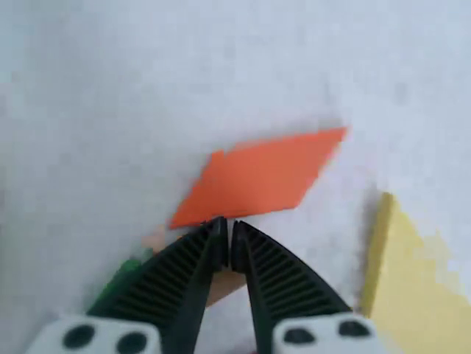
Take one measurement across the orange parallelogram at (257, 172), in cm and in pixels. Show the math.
Actual size ≈ 2.8 cm
Edges: (252, 142), (264, 213)
Size in the image = √((264 − 252)² + (213 − 142)²) = 72 px
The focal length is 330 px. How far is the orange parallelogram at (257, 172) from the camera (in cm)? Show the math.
Distance = focal length × actual size ÷ size in the image = 330 × 2.8 ÷ 72 = 12.8 cm
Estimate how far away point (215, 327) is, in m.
0.138
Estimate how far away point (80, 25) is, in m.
0.124
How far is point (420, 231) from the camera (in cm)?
12.8
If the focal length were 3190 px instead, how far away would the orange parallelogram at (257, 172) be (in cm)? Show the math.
Distance = focal length × actual size ÷ size in the image = 3190 × 2.8 ÷ 72 = 124.1 cm
